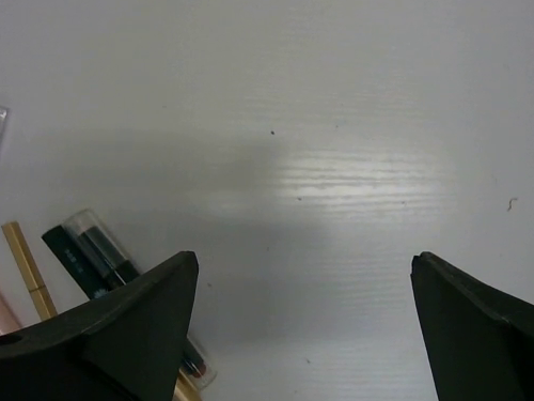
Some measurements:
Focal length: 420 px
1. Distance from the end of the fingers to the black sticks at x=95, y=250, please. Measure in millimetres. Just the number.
140
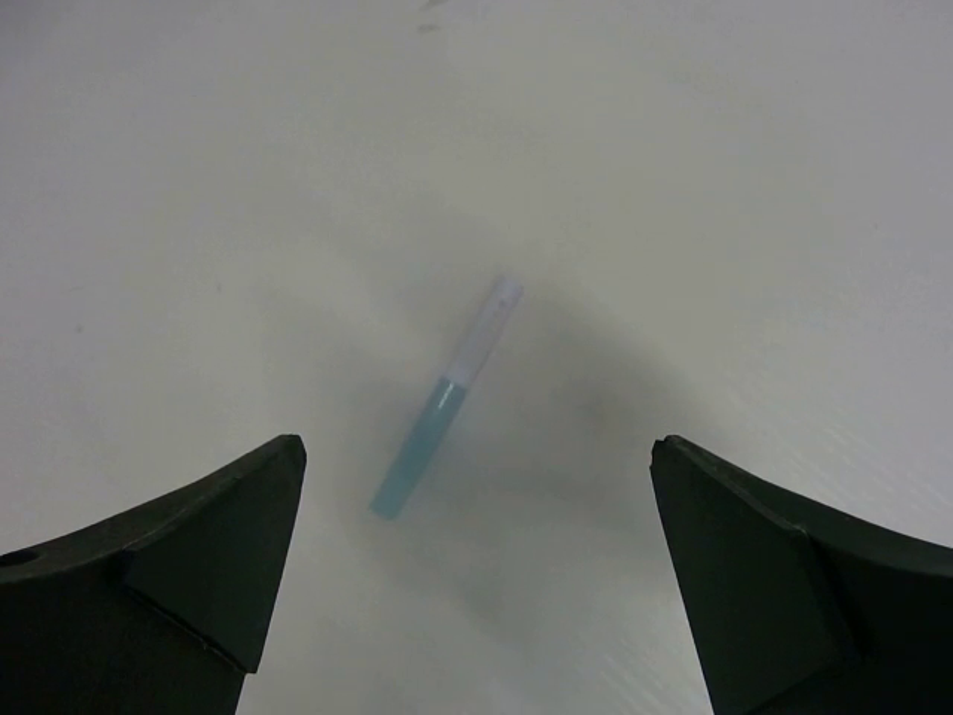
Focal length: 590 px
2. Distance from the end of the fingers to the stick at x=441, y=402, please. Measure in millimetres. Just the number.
124
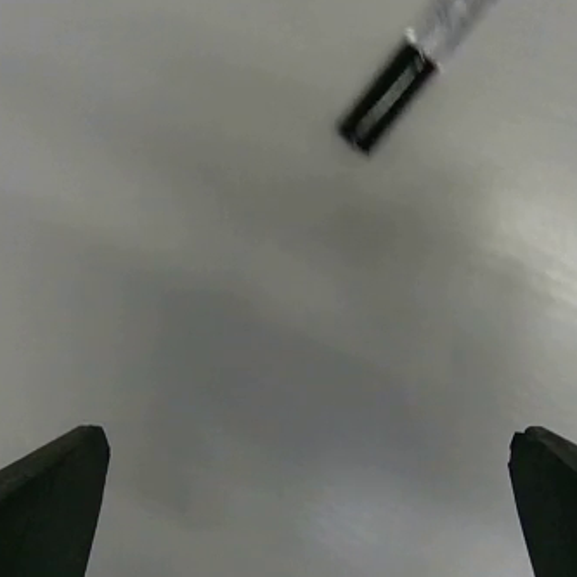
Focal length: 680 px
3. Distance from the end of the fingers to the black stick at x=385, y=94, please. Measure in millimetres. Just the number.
124
